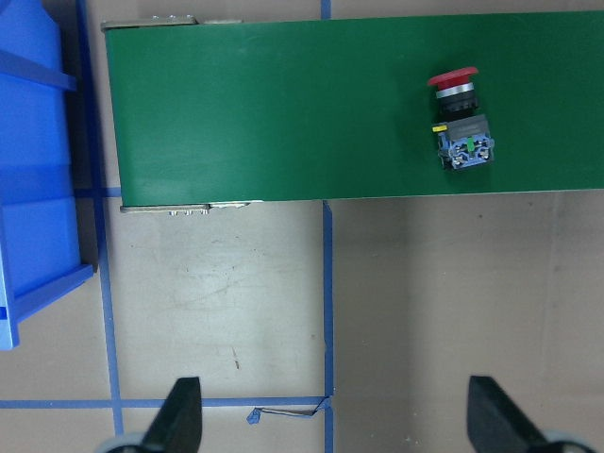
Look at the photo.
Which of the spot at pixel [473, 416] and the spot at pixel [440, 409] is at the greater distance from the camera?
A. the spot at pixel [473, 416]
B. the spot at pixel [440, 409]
B
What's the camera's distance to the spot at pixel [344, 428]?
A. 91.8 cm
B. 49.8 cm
B
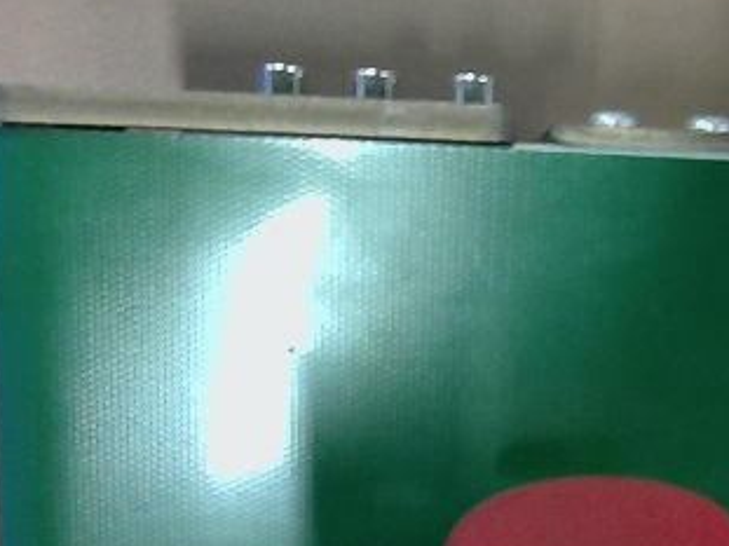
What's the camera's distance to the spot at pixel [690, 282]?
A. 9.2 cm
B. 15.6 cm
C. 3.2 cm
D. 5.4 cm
B
